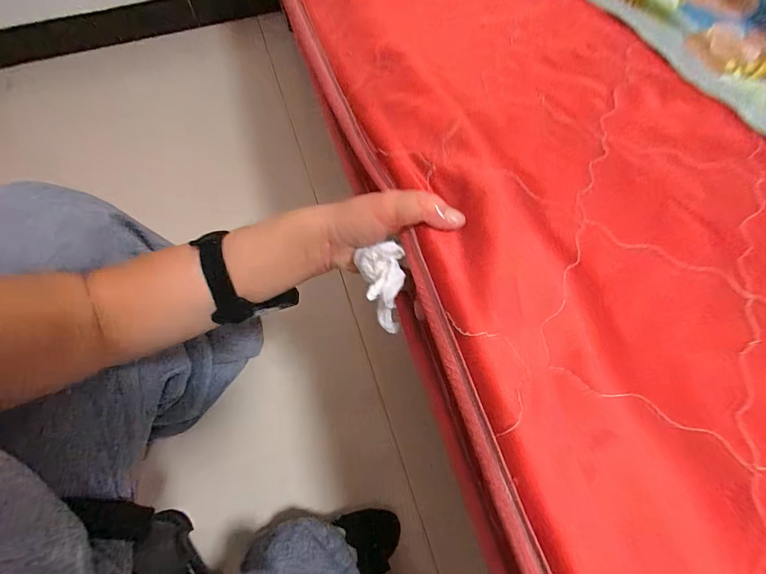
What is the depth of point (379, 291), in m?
0.237
